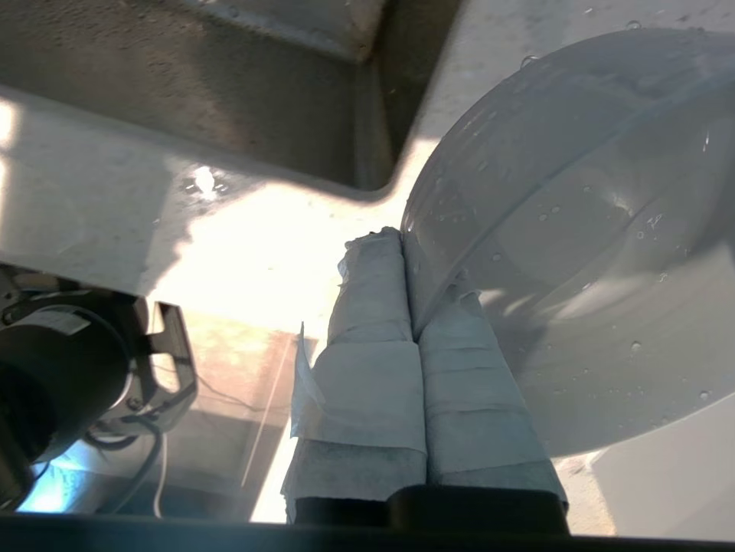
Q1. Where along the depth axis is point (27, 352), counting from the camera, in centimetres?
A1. Close to 29.3 centimetres.

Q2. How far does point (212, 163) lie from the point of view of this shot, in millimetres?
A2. The camera is 255 millimetres from point (212, 163).

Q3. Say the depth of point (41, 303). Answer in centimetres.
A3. Looks like 35.0 centimetres.

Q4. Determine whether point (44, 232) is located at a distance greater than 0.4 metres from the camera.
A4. no

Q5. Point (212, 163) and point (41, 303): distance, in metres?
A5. That's roughly 0.197 metres.

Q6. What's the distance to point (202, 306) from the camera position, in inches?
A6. About 11.9 inches from the camera.

